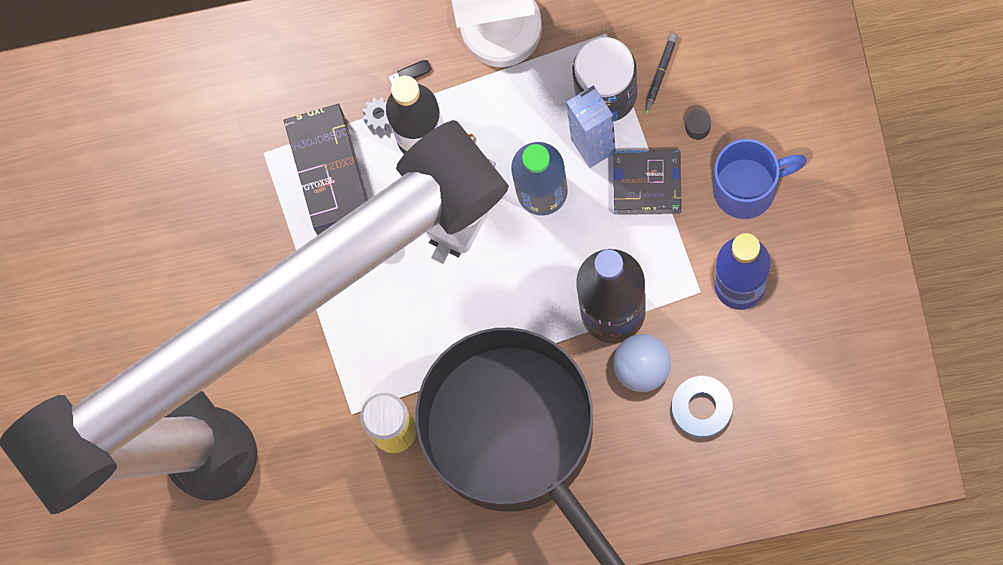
Now find how far the mug at 749,177 is from the plug at 413,70. In centimeters, please.

42cm.

What distance is the box at 591,126 from the camera at, in centimeters?

324cm.

Find the distance between the plug at 413,70 and the camera. In centimeters, please.

344cm.

How far off is the mug at 749,177 from whoever took this picture, in centimeters?

341cm.

What's the range from the camera to the point at 597,117, in centimeters?

324cm.

Distance of the point at 535,336 from the lens, in centimeters?

328cm.

How far is the box at 591,126 to the point at 597,117, in centimeters?

1cm.

